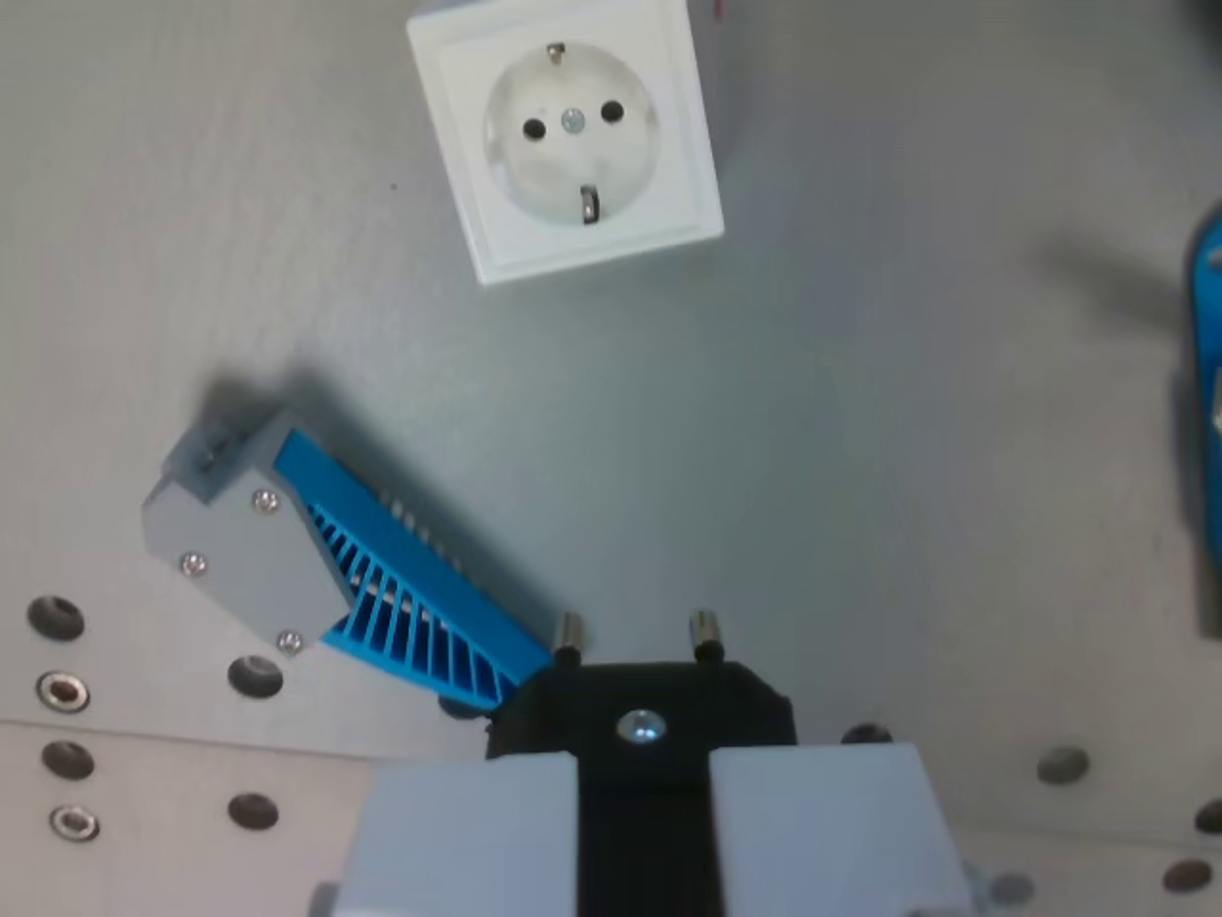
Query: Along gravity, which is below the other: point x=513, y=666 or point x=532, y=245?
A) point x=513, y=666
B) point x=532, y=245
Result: A
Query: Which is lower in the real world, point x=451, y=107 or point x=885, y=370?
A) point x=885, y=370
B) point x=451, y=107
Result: A
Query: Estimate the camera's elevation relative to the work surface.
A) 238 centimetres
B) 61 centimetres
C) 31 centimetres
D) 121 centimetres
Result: C
